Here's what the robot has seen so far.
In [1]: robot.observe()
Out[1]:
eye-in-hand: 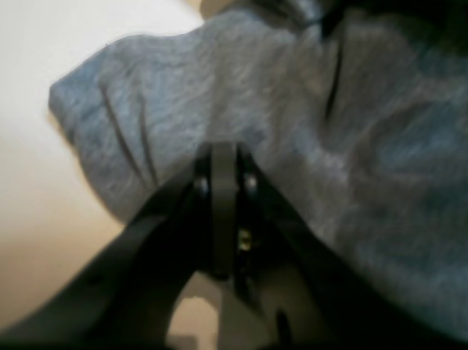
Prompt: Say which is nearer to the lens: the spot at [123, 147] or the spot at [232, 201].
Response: The spot at [232, 201]

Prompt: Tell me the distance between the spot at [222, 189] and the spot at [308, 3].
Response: Approximately 109 mm

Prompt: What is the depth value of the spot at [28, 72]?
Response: Approximately 158 mm

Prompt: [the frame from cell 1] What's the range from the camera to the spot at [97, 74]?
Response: Approximately 148 mm

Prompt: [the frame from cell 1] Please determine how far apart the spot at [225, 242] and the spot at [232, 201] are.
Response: Approximately 14 mm

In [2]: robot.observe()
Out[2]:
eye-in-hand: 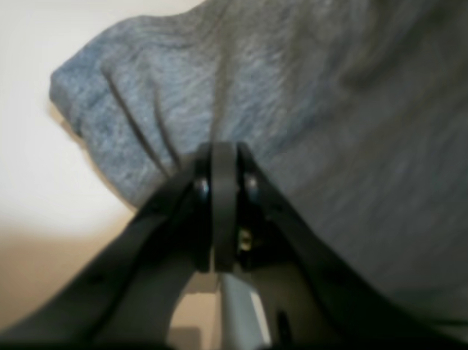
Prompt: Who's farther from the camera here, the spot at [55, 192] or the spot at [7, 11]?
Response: The spot at [7, 11]

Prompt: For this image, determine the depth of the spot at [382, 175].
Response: Approximately 137 mm

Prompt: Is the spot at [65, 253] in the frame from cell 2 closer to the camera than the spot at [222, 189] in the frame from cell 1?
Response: No

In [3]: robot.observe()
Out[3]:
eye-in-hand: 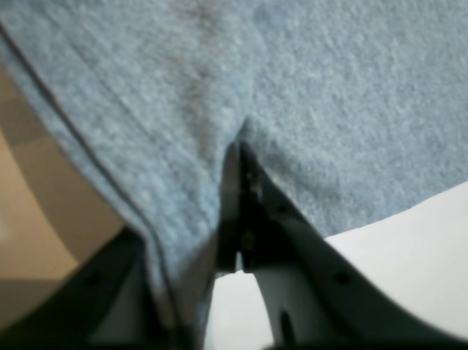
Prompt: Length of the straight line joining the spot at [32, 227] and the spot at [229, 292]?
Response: Approximately 83 mm

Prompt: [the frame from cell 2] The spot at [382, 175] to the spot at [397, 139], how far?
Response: Approximately 17 mm

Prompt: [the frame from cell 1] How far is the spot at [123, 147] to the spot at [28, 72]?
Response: Approximately 74 mm

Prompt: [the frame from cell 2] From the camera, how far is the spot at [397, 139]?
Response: Approximately 139 mm

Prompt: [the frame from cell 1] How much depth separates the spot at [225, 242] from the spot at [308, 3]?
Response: Approximately 50 mm

